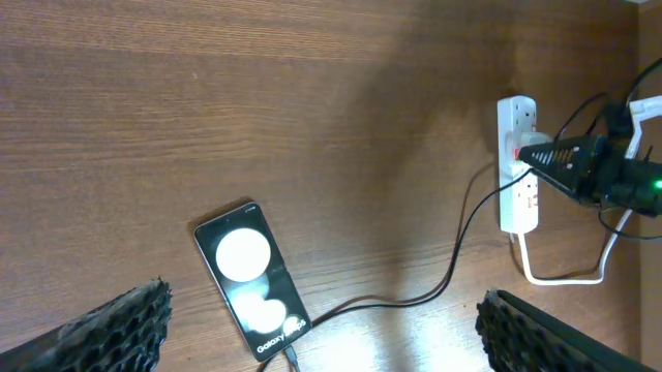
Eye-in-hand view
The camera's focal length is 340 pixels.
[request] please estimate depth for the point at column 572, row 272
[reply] The point at column 572, row 272 sits about 24.1 inches away.
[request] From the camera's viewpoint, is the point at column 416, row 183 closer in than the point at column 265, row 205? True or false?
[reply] false
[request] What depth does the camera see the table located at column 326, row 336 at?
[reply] Roughly 15.9 inches.
